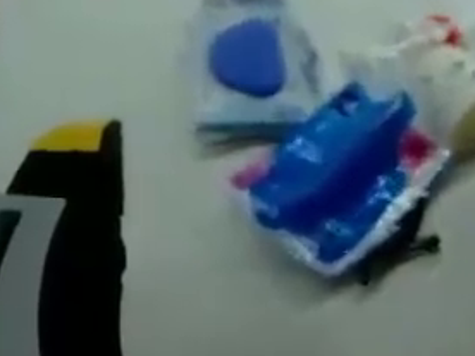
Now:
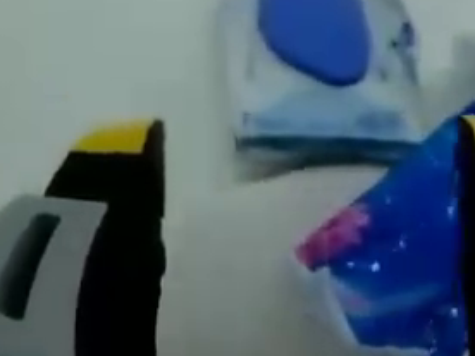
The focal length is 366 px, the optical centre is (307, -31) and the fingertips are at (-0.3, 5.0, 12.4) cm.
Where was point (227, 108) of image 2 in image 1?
[186, 120]
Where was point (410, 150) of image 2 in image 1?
[303, 127]
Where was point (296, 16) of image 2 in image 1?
[235, 56]
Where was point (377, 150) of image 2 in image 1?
[285, 130]
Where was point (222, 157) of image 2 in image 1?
[183, 152]
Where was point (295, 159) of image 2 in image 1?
[229, 137]
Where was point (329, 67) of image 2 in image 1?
[256, 86]
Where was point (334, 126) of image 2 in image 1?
[256, 117]
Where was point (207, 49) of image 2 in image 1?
[176, 85]
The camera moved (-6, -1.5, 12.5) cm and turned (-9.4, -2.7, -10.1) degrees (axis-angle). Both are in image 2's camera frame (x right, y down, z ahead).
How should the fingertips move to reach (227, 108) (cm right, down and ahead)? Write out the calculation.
Match in image 1: (186, 120)
Lens distortion: too large to triangulate
Depth ≈ 19.4 cm
Right of the camera ≈ -4.5 cm
Down from the camera ≈ 7.9 cm
From the fingertips = (right, down, depth) − fingertips = (-4.5, 7.9, 19.4) − (-0.3, 5.0, 12.4) = (-4.2, 2.9, 7.0) cm
Between the fingers? no
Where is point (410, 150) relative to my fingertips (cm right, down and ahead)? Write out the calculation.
Match in image 1: (303, 127)
Lens distortion: too large to triangulate
Depth ≈ 17.6 cm
Right of the camera ≈ 5.6 cm
Down from the camera ≈ 9.8 cm
From the fingertips = (right, down, depth) − fingertips = (5.6, 9.8, 17.6) − (-0.3, 5.0, 12.4) = (5.9, 4.8, 5.2) cm
Between the fingers? no
